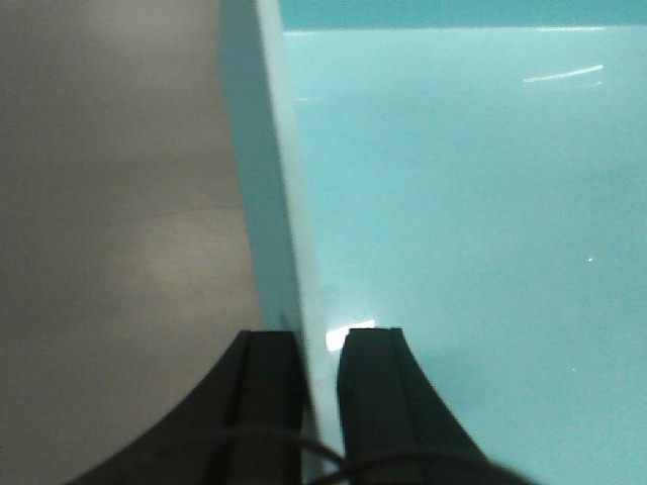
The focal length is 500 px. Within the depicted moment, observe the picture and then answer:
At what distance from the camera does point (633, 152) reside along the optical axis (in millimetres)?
232

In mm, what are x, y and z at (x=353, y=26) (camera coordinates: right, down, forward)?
(18, -82, 212)

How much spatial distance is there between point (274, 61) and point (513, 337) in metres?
0.16

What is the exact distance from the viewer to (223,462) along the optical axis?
0.07 metres

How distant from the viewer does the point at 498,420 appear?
0.21 m

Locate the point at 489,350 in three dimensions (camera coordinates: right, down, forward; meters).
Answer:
(0.073, 0.053, 0.207)

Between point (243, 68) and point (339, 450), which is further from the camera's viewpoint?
point (243, 68)

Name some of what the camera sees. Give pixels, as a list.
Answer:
- bin [455, 202]

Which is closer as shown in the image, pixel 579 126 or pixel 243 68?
pixel 243 68

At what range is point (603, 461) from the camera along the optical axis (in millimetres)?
203

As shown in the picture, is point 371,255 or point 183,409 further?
point 371,255

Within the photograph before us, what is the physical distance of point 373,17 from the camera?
20.9 cm

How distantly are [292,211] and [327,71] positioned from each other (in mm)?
117

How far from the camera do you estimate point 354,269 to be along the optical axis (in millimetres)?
212

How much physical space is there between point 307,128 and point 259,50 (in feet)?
0.30

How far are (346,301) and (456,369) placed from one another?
0.05 metres

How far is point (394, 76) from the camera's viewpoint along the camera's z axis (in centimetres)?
20.9

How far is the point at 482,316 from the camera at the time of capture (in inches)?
8.27
